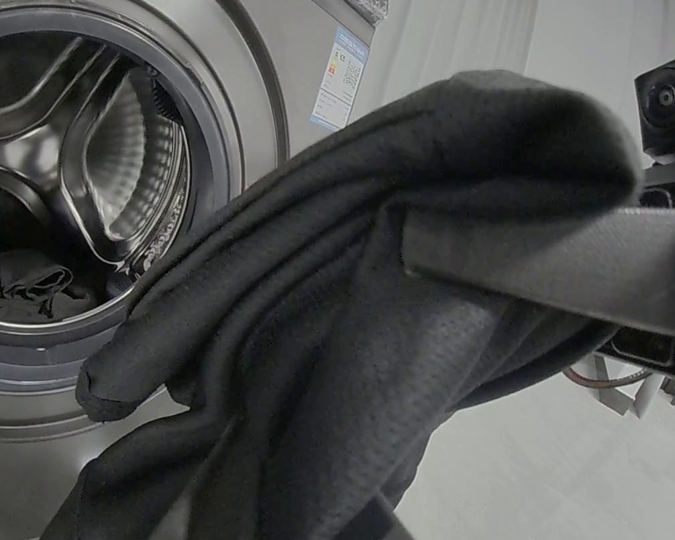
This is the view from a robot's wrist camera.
At what distance from the camera does pixel (303, 81) appear? Answer in cm. Digits only. -> 32.2
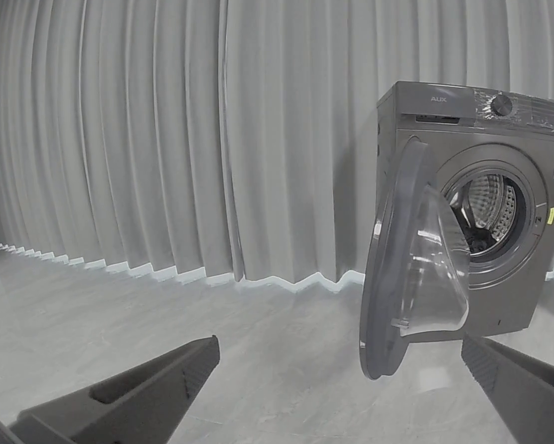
At what distance from the camera does pixel (237, 287) appear? Answer in cm. Digits only. -> 130.9
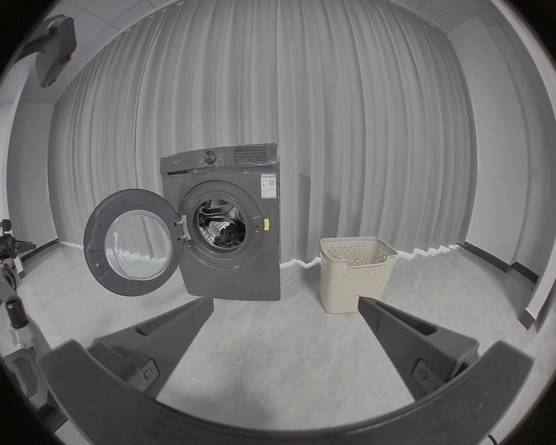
At what distance from the camera does pixel (221, 154) appear? Answer in cm. Digits only. -> 63.2
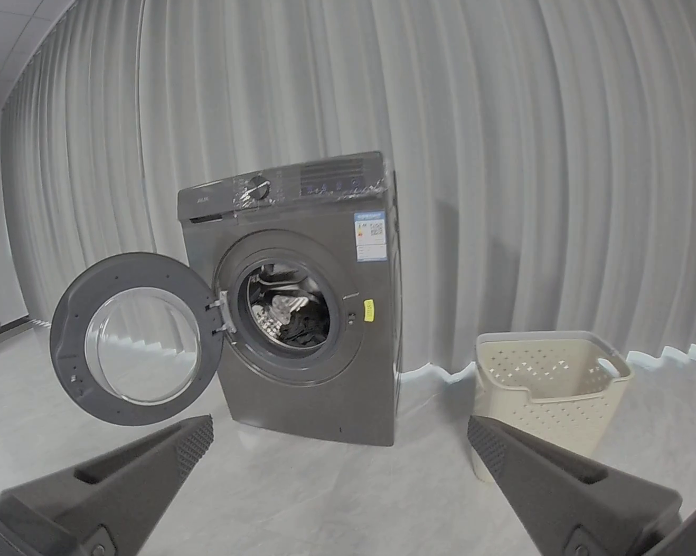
At what distance from the camera does pixel (160, 265) appear? Answer in cm. Digits only. -> 59.6
